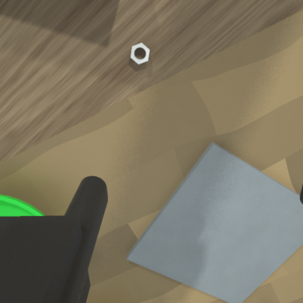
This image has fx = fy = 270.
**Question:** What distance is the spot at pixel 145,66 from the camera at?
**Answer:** About 15.5 cm from the camera.

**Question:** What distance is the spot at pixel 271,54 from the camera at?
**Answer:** About 15.4 cm from the camera.

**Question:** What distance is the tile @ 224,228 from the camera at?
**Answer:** About 19.7 cm from the camera.

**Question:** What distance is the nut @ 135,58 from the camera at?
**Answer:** About 14.9 cm from the camera.

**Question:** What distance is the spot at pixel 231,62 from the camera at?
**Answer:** About 15.5 cm from the camera.

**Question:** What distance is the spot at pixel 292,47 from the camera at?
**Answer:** About 15.3 cm from the camera.

